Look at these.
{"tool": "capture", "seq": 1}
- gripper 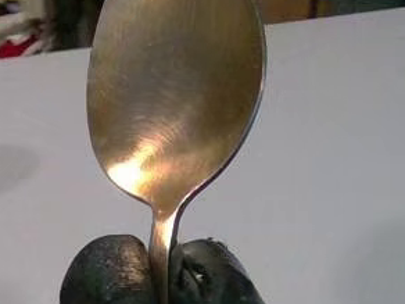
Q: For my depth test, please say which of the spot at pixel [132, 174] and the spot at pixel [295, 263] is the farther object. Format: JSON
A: {"value": "spot at pixel [295, 263]"}
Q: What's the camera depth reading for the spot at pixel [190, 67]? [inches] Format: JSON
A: {"value_in": 5}
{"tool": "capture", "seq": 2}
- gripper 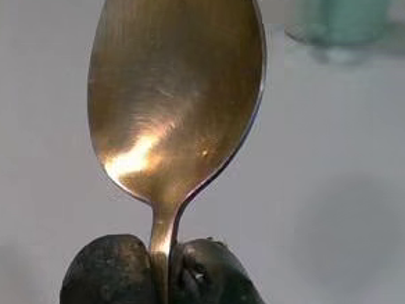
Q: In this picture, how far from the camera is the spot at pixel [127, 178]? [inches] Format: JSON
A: {"value_in": 5}
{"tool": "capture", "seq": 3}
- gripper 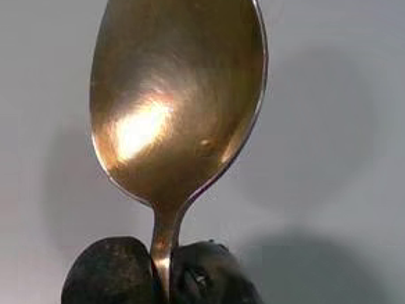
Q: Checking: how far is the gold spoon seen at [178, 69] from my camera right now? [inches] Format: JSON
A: {"value_in": 5}
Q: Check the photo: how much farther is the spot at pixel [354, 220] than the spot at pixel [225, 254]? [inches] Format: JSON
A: {"value_in": 3}
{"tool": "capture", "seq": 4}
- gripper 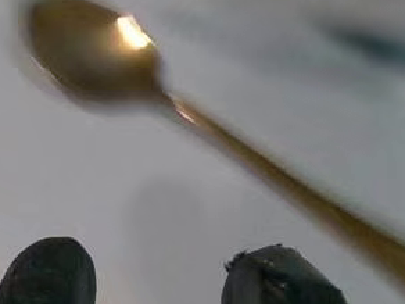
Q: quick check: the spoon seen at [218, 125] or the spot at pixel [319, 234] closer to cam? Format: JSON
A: {"value": "spot at pixel [319, 234]"}
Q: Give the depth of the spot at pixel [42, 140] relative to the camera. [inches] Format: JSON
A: {"value_in": 7}
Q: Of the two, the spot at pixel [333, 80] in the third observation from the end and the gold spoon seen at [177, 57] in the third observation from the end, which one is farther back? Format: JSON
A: {"value": "spot at pixel [333, 80] in the third observation from the end"}
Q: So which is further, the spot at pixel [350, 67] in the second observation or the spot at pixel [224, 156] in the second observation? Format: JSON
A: {"value": "spot at pixel [350, 67] in the second observation"}
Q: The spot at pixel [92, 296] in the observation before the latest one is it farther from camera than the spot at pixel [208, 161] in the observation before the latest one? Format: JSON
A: {"value": false}
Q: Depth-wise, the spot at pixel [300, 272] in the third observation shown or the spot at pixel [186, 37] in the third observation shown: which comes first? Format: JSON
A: {"value": "spot at pixel [186, 37] in the third observation shown"}
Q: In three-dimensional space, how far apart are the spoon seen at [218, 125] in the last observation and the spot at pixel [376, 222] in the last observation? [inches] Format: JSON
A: {"value_in": 2}
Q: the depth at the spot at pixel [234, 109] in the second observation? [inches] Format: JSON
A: {"value_in": 4}
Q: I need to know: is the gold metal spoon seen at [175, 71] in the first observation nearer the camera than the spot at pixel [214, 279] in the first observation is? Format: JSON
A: {"value": false}
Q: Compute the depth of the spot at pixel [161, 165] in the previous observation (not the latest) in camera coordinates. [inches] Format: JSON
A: {"value_in": 5}
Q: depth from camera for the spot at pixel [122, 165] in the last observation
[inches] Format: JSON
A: {"value_in": 7}
